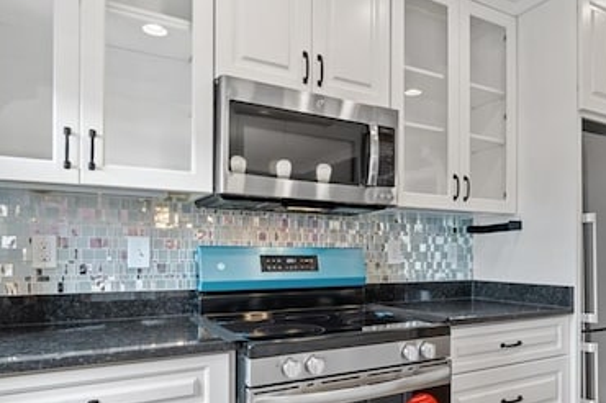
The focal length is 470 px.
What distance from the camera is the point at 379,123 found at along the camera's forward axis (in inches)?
79.1

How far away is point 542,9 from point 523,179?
862mm

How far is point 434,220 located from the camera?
2607 mm

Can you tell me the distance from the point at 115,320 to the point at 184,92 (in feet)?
2.93

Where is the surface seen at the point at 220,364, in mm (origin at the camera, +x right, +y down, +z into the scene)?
(-247, 501, 1408)

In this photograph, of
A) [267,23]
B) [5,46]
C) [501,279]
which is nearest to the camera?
[5,46]

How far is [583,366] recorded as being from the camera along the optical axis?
6.81ft

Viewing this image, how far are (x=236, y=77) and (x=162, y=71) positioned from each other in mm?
254

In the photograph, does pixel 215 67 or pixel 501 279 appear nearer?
pixel 215 67

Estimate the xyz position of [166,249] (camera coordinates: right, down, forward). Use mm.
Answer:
(-550, 209, 1978)

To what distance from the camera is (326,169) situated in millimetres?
1925

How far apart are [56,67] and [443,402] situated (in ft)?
5.76

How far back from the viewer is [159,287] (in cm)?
194

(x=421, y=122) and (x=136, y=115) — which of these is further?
(x=421, y=122)

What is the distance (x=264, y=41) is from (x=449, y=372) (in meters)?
1.46

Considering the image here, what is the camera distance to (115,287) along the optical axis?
6.17 ft

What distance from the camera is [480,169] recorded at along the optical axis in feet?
7.88

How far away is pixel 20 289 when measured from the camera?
175 centimetres

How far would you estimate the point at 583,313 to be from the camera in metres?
2.08

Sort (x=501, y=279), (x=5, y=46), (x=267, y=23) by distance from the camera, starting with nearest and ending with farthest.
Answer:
(x=5, y=46)
(x=267, y=23)
(x=501, y=279)

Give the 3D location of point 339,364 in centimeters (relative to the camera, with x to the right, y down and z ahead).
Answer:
(12, 54, 149)

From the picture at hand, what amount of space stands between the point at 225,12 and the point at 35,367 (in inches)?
52.5

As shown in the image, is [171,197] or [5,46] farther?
[171,197]
